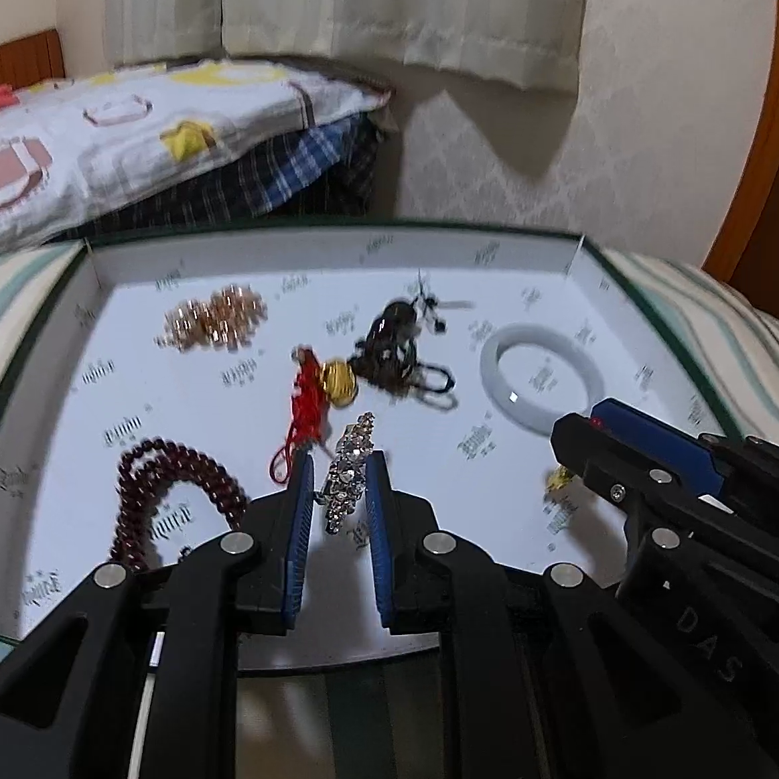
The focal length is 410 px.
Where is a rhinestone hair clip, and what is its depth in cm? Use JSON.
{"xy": [351, 467], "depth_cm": 13.1}
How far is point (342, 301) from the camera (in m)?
0.220
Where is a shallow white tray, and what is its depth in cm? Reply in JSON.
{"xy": [599, 276], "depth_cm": 23.2}
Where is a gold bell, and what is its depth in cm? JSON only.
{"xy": [331, 383], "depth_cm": 17.2}
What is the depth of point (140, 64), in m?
0.947
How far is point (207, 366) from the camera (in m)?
0.183
